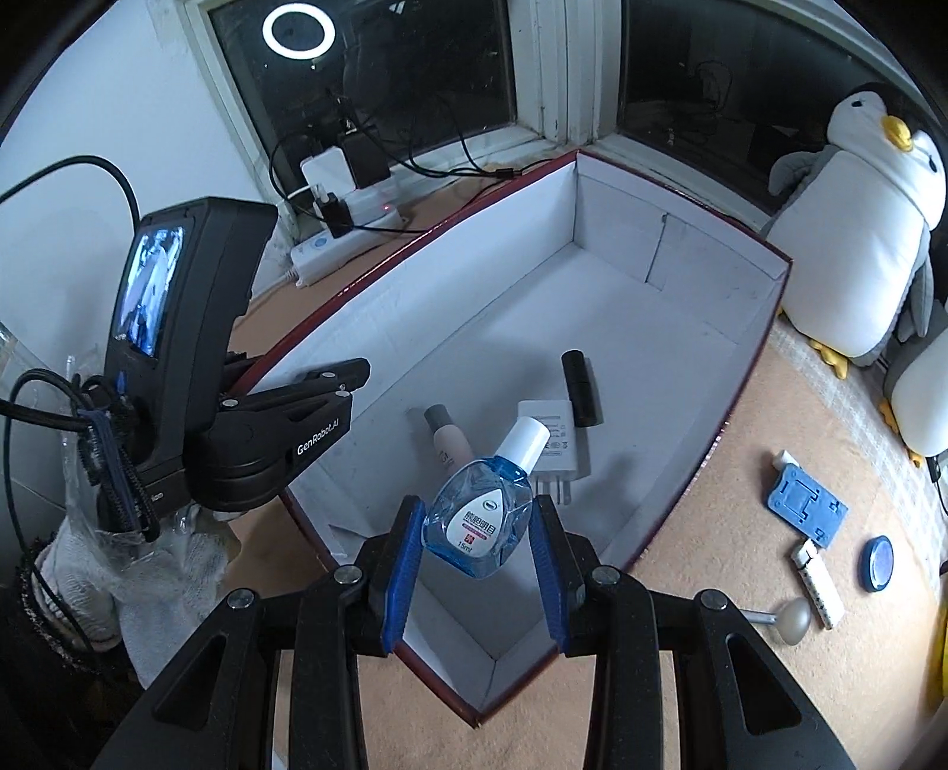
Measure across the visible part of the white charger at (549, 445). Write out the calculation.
Real size ≈ 6.3 cm
Opposite edges: (543, 400), (558, 503)
Size in pixels = √((558 - 543)² + (503 - 400)²) = 104 px
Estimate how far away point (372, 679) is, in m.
0.18
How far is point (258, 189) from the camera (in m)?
0.26
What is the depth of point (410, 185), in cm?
38.7
